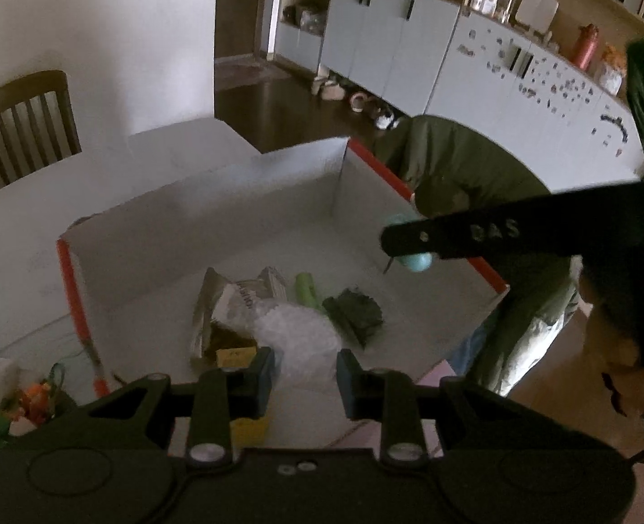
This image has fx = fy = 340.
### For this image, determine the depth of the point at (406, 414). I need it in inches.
2.9 in

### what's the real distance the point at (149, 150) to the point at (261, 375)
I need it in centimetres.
43.5 cm

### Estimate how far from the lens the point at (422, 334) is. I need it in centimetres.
30.3 cm

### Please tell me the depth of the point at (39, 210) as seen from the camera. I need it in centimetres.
28.4 cm

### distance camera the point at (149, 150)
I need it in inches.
16.4 in

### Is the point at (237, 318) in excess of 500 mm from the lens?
no

